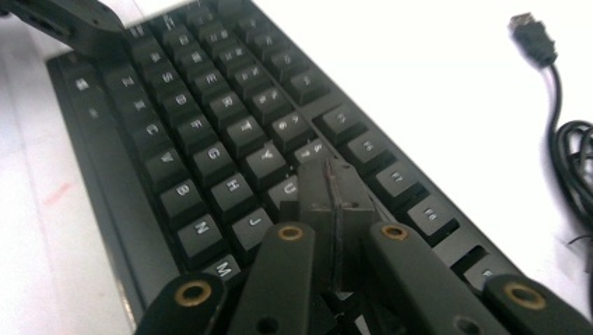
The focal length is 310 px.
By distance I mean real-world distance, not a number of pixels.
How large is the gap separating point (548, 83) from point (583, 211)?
3.47 inches

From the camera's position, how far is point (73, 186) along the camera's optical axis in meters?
0.15

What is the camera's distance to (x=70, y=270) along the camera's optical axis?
0.13 meters

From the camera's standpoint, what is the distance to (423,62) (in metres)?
0.19

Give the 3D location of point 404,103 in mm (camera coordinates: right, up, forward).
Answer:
(62, 36, 174)

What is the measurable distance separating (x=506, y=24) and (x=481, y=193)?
0.463 ft

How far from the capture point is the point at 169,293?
56 millimetres

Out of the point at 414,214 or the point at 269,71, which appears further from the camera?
the point at 269,71

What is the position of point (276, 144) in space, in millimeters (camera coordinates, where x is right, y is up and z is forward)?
(-9, 10, 140)

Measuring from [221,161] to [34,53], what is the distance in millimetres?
168

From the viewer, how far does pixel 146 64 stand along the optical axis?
16.3 cm

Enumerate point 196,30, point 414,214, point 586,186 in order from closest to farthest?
point 414,214
point 586,186
point 196,30

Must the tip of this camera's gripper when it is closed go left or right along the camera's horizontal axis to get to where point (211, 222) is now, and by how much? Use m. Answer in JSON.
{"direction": "left", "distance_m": 0.042}

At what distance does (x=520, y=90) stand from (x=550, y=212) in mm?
79

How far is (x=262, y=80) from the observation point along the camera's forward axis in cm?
15.5

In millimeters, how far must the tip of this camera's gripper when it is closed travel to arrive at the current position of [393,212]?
34

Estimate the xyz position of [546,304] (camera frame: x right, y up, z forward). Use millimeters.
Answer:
(43, -24, 52)

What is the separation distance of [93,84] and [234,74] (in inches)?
2.92

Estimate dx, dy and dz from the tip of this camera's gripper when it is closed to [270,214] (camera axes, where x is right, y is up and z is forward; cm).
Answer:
(-1.9, -1.3, 1.1)

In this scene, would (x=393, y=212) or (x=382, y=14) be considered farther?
(x=382, y=14)

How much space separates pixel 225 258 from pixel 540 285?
0.09 m

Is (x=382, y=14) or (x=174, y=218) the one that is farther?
(x=382, y=14)

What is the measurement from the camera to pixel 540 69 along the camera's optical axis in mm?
189

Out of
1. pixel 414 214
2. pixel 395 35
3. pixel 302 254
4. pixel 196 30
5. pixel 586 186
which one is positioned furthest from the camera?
pixel 395 35

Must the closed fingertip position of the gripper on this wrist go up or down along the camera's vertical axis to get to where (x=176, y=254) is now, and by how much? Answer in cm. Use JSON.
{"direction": "down", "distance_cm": 2.7}

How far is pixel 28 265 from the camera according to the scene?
130 millimetres

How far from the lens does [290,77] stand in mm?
159
